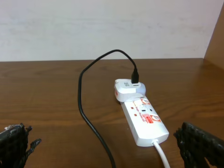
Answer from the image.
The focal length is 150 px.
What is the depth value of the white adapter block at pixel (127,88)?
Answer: 34.9 centimeters
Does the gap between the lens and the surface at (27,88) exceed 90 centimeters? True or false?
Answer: false
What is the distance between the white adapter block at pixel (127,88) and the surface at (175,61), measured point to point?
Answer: 39.4 centimeters
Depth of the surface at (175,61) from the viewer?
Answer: 65.1 centimeters
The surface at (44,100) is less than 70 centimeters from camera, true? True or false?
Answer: true
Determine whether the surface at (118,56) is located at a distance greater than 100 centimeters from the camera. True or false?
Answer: false
